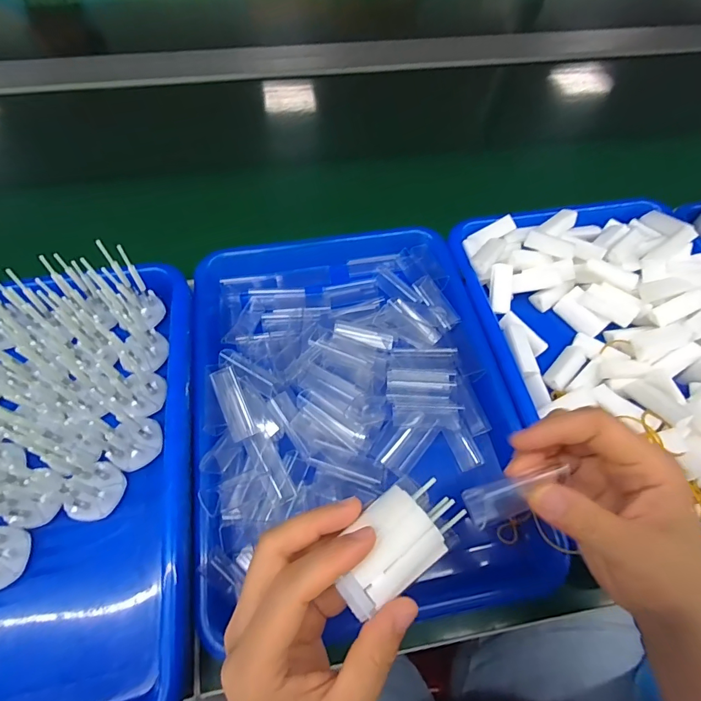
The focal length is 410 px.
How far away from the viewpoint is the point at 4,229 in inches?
40.12

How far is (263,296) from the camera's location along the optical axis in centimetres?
39.4

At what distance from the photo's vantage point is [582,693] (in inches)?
15.00

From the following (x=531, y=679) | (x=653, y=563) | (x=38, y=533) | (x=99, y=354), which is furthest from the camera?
(x=531, y=679)

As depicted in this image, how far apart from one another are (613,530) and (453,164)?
1.53 m

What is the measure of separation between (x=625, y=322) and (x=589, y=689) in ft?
1.12

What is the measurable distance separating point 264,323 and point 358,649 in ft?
0.86

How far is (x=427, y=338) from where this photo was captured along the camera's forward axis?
1.161 feet

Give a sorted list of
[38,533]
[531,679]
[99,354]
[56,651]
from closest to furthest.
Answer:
1. [56,651]
2. [38,533]
3. [99,354]
4. [531,679]

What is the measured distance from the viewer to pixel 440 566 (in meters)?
0.38

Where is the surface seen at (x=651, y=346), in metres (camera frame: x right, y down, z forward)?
(0.260, -0.003, 0.354)

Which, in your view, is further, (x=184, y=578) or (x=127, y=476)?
(x=127, y=476)

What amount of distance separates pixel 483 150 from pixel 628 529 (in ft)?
4.90

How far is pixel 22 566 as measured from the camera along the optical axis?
0.27 m

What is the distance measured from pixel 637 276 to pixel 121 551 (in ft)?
1.55

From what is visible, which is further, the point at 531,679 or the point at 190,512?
the point at 531,679

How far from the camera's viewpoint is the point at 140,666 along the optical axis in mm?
247

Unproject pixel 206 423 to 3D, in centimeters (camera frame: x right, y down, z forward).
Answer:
(-11.1, 5.6, 31.4)

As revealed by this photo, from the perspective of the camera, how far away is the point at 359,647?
18.7 cm

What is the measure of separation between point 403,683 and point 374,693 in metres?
0.29

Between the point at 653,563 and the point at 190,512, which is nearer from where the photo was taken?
the point at 653,563

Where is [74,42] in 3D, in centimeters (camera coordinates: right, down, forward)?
(-88.2, -98.4, 130.9)

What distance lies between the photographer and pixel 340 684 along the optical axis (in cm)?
18.1
